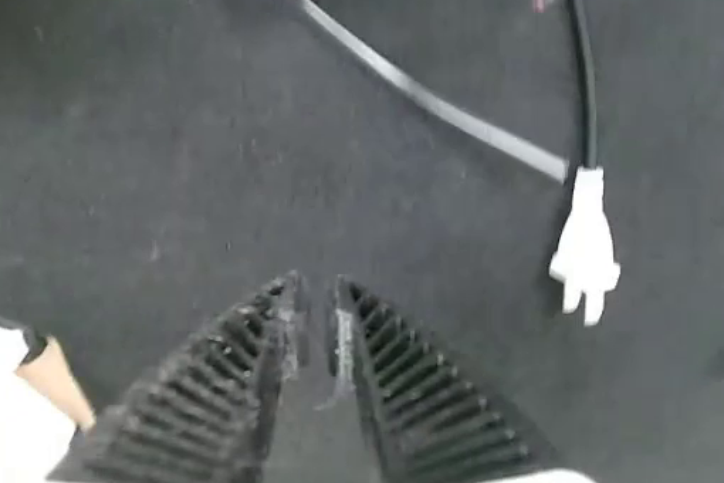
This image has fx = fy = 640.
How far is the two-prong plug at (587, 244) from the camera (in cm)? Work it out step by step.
True size ≈ 2.0 cm
Edge pixels: (560, 237), (614, 252)
Apparent size = √((614 − 560)² + (252 − 237)²) = 56 px
Depth = focal length × true size / apparent size = 640 × 2.0 / 56 = 22.9 cm
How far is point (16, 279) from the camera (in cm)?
23.4
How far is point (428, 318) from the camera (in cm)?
25.4
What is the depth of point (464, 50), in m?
0.210
